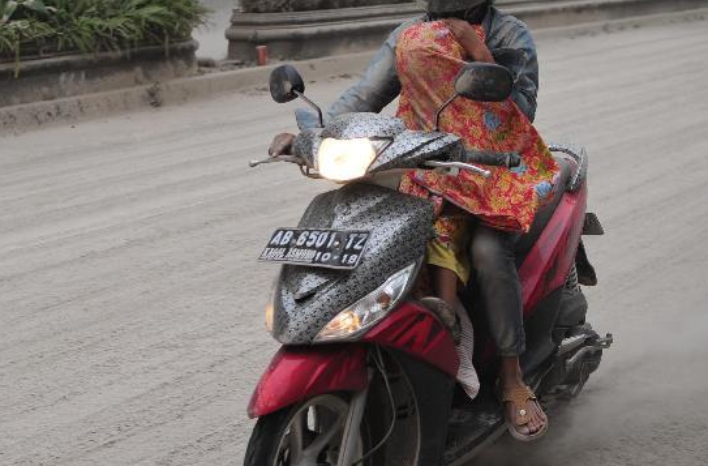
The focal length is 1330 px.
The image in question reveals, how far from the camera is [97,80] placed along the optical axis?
13519 millimetres

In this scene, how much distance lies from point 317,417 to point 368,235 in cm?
61

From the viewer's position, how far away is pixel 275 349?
240 inches

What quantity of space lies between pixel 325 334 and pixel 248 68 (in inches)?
477

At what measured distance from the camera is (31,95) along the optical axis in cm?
1278

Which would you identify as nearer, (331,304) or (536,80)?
(331,304)

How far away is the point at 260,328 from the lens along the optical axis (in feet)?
20.9

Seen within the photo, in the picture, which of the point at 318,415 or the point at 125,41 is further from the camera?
the point at 125,41

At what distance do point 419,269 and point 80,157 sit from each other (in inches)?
285

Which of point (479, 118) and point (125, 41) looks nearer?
point (479, 118)

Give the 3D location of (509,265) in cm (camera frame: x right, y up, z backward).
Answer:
(50, -11, -432)

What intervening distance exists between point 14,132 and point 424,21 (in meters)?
8.27

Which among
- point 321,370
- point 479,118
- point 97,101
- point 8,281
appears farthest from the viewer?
point 97,101

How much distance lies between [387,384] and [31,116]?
358 inches

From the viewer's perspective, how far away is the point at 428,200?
413 centimetres

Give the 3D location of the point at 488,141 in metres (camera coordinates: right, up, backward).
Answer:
(0.45, 0.31, -4.50)

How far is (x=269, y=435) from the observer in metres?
3.75

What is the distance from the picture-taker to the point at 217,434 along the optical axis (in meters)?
5.08

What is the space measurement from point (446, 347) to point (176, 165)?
655cm

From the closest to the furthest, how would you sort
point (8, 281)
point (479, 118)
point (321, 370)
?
point (321, 370)
point (479, 118)
point (8, 281)

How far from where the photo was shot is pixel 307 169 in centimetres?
413

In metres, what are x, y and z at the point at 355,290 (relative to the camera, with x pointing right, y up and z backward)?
(0.00, -0.17, -3.85)

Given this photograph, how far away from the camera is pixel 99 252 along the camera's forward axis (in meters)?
7.73
